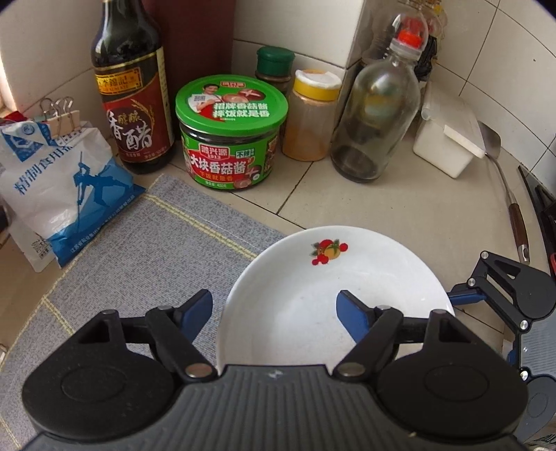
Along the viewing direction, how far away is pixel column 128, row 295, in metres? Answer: 0.176 metres
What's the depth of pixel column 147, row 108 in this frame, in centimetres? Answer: 19.1 centimetres
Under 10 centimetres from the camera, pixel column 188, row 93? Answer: No
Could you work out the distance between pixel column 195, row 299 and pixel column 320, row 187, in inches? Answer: 7.3 inches
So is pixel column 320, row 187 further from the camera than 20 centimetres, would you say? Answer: Yes
